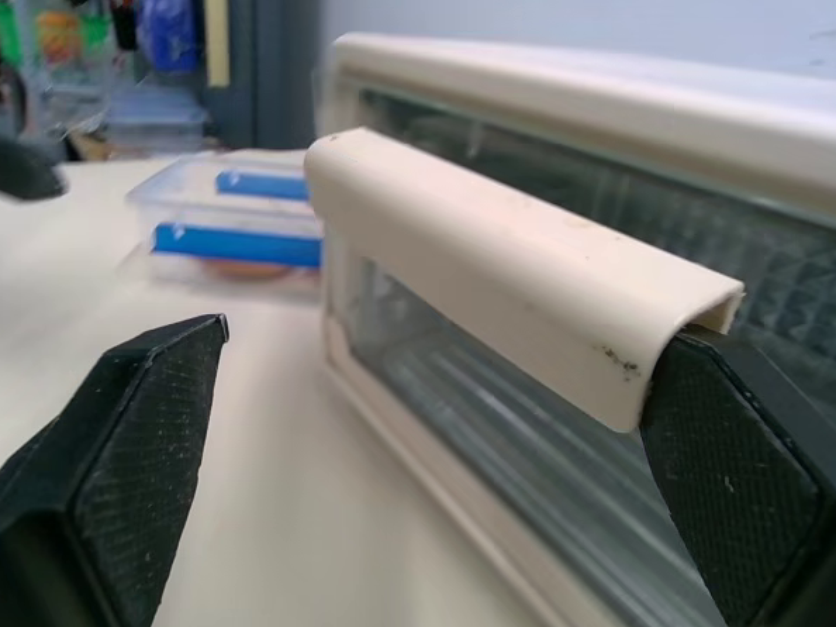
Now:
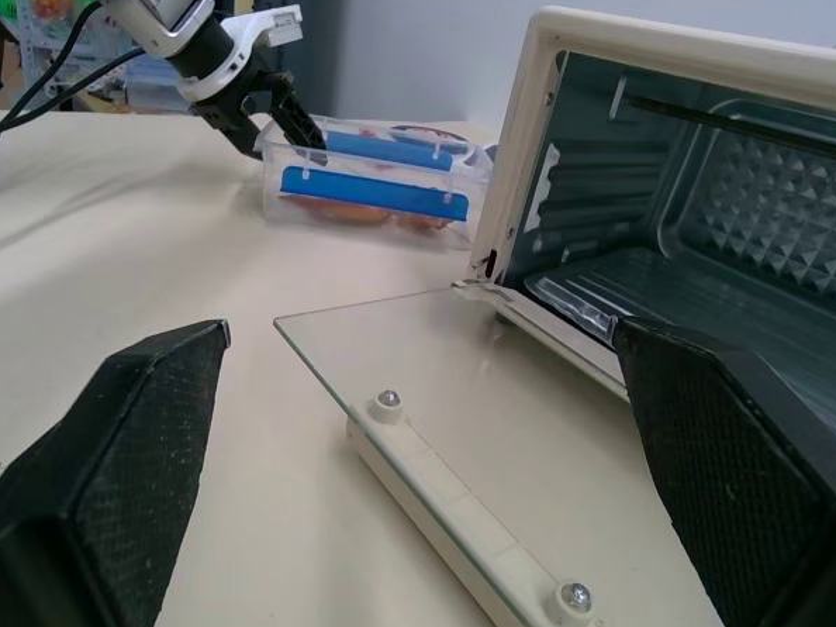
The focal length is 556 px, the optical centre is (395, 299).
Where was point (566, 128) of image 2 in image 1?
hidden
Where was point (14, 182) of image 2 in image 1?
out of view
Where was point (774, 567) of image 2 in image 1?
on the gripper
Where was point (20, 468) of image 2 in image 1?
on the gripper
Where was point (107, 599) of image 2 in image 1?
on the gripper
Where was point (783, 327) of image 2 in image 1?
hidden
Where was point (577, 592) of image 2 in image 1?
out of view
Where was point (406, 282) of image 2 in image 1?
[278, 350]
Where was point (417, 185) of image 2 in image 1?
[303, 235]
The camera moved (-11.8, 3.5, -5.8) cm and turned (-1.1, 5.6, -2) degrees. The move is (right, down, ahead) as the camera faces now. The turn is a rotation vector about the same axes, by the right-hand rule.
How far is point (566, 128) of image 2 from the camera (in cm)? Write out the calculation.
Match in image 1: hidden, so can't triangulate
Estimated depth ≈ 32.1 cm
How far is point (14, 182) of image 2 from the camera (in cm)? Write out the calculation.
Match in image 1: out of view, so can't triangulate
Estimated depth ≈ 43.5 cm
